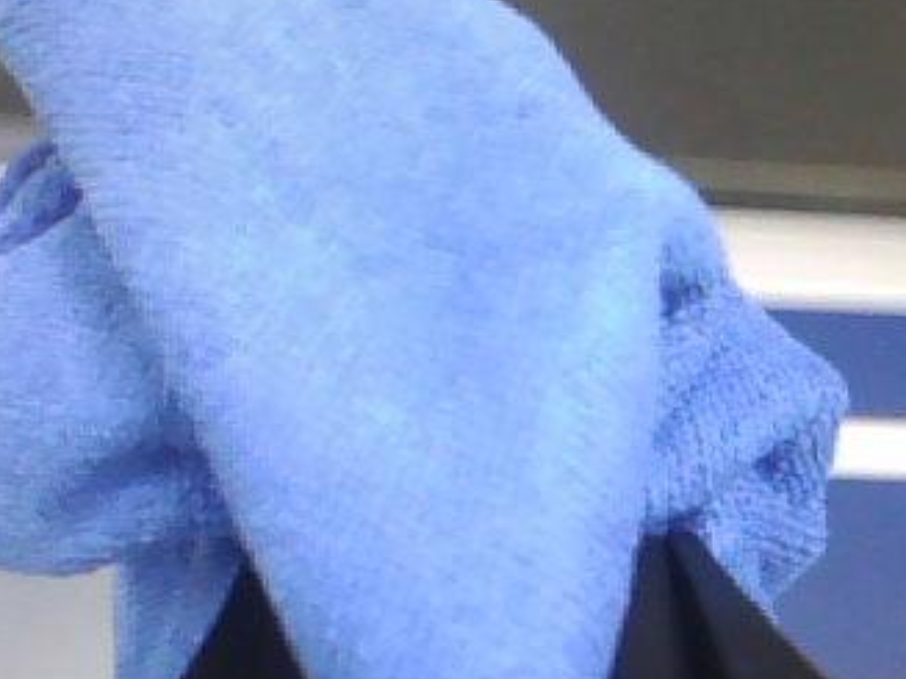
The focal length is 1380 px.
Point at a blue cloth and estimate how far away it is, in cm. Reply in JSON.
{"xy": [367, 400], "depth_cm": 10.2}
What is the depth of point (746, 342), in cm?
12.4
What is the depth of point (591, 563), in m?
0.097
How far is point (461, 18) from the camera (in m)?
0.126
